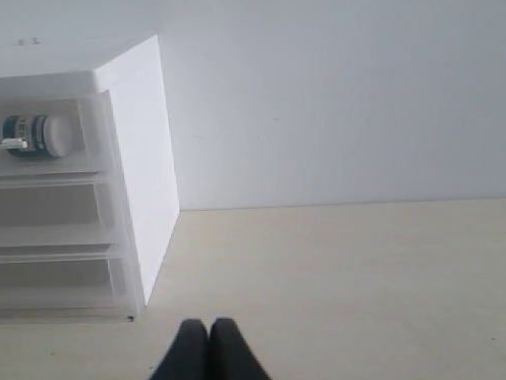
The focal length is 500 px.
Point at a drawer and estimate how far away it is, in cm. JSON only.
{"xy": [49, 215], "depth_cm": 47.9}
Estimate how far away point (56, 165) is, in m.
0.45
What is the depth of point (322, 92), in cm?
62.4
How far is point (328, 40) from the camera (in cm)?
59.6
